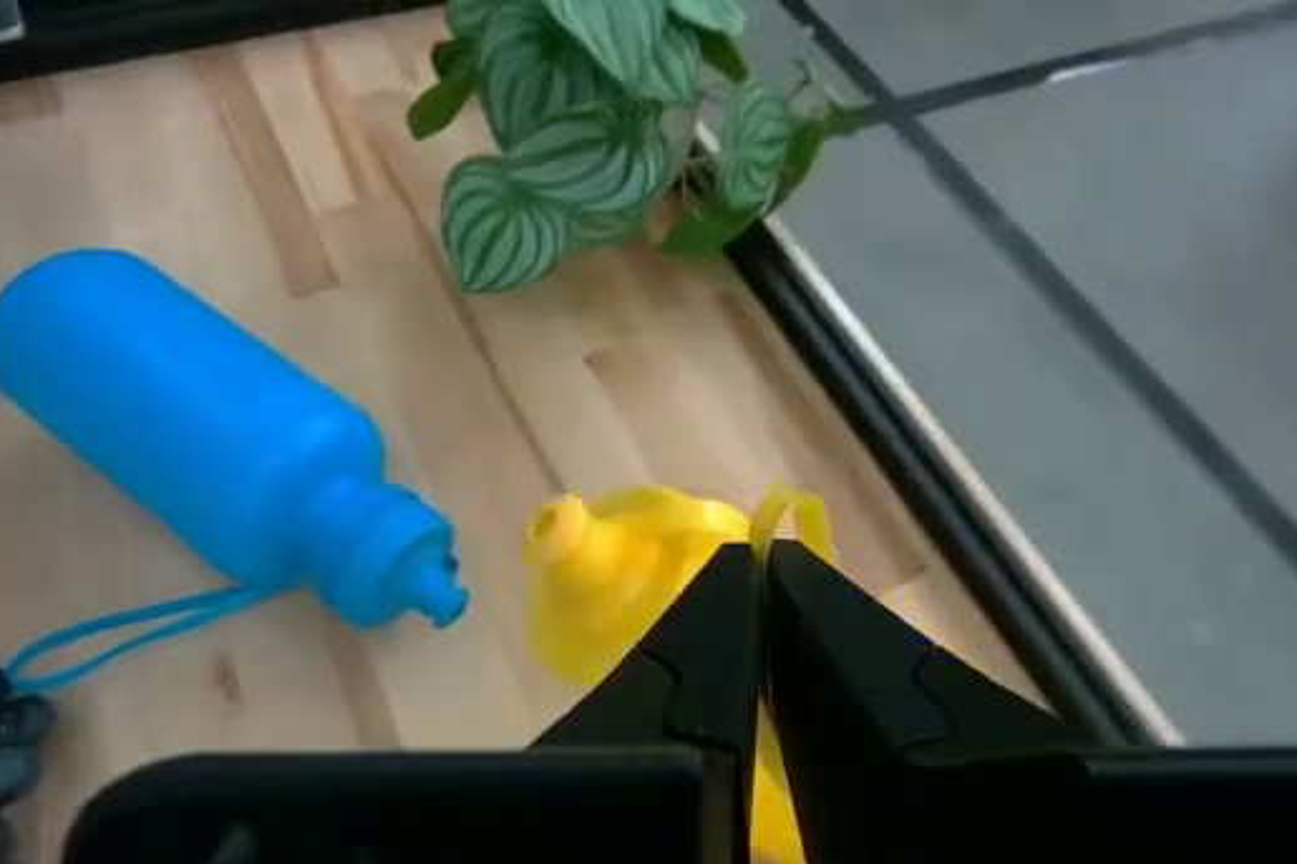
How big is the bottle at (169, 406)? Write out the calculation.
Physical span: about 19.8 cm
Edge pixels: (4, 292), (464, 609)
Apparent span = sqrt((464 - 4)^2 + (609 - 292)^2) = 559 px
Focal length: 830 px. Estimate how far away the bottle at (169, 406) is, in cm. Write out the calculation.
Distance = focal length * physical span / apparent span = 830 * 19.8 / 559 = 29.4 cm
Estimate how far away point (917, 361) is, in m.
1.547
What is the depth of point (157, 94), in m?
0.446
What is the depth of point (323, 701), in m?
0.298
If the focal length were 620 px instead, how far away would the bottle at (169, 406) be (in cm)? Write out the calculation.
Distance = focal length * physical span / apparent span = 620 * 19.8 / 559 = 22.0 cm
